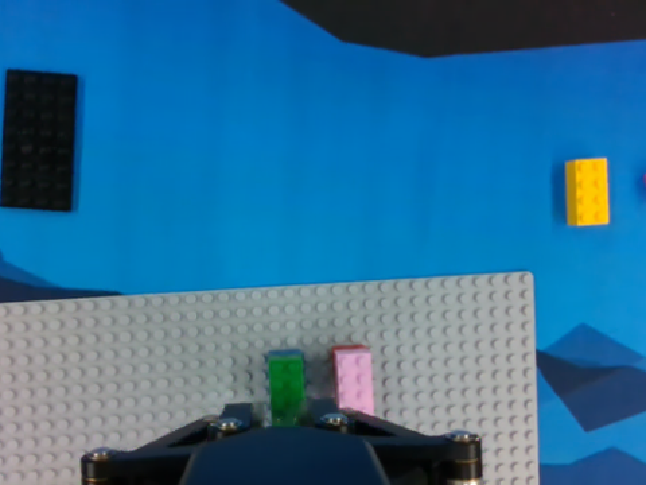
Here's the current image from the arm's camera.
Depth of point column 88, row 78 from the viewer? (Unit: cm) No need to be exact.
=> 28 cm
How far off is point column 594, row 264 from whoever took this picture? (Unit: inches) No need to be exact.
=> 13 in
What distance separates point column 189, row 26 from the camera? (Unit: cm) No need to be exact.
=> 29 cm
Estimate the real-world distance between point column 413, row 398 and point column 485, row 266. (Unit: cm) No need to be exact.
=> 8 cm
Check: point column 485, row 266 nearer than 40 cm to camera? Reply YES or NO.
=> YES
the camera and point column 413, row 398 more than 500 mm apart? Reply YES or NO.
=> NO
